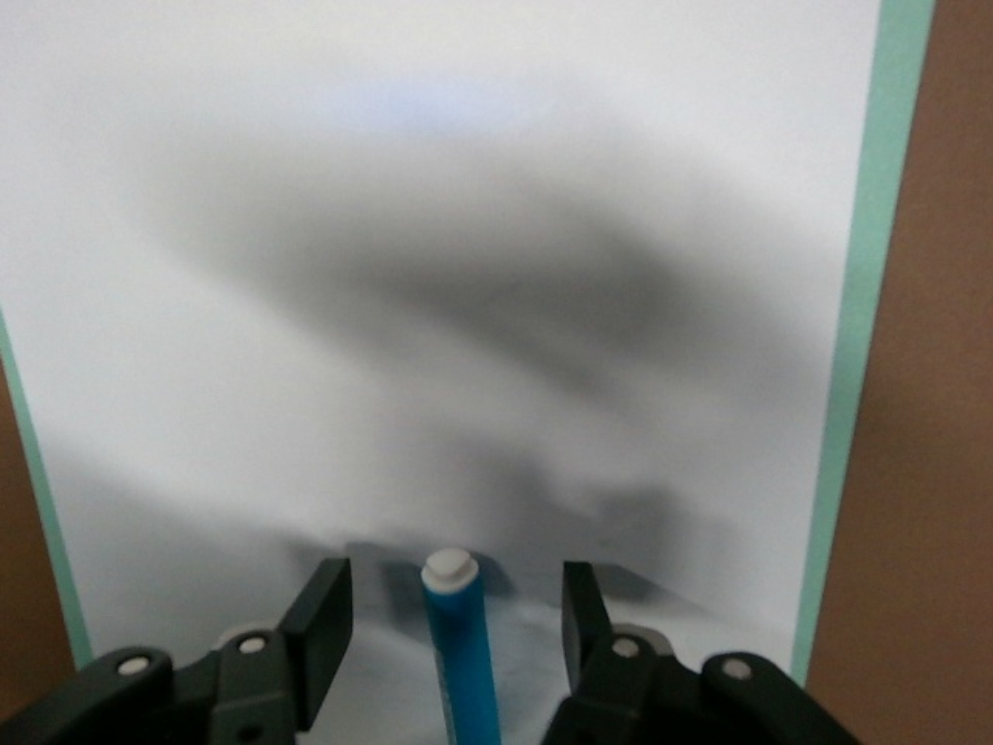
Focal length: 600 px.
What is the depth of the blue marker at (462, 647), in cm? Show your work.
Actual size ≈ 1.4 cm
Edges: (437, 650), (489, 644)
Size in the image = √((489 - 437)² + (650 - 644)²) = 52 px
Depth = focal length × actual size / size in the image = 600 × 1.4 / 52 = 16.2 cm
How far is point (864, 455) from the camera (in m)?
0.150
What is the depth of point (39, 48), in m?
0.138
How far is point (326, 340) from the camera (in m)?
0.152
